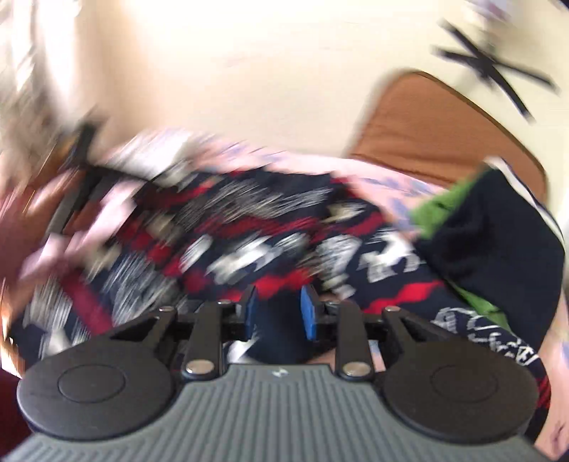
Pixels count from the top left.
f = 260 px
**Along the viewing direction, how far away is point x=129, y=218? No need to be exact. Reply in plain English.**
32 cm, roughly.

**Depth-wise, how much farther is point x=179, y=119 than point x=315, y=145? No need to be exact. Reply in plain English.**
My estimate is 17 cm.

**What's the camera depth reading for point x=431, y=146? No need to be exact. Reply in plain English.**
Somewhere near 32 cm.

**From the camera, how far is point x=337, y=170? No need to be exact. Reply in plain English.**
I'd estimate 42 cm.

**Need depth of point x=199, y=47 from the camera. No need to be exact. Reply in plain English.**
Its depth is about 46 cm.

**Find the distance between point x=317, y=27 and the camera. No need to be exact. Reply in plain English.**
It's about 32 cm away.

**Taking depth into account, what's the distance between point x=179, y=119 and point x=337, y=170? No need to be exact. Reply in plain English.**
It comes to 47 cm.

